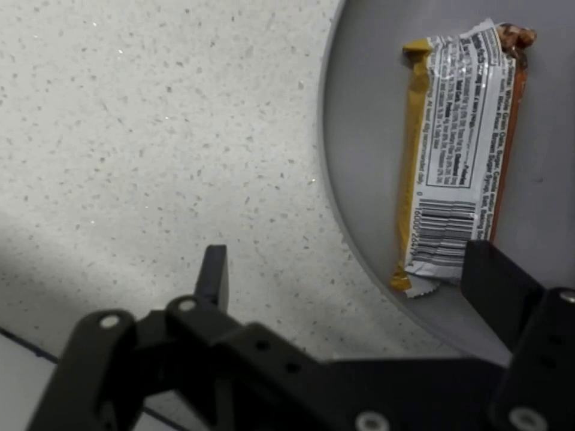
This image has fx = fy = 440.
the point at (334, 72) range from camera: 20.6 centimeters
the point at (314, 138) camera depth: 22.3 centimeters
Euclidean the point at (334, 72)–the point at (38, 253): 20.5 centimeters
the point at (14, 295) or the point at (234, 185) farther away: the point at (14, 295)
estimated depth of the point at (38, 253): 26.3 centimeters
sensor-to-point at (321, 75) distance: 20.4 centimeters
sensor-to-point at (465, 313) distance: 23.4 centimeters
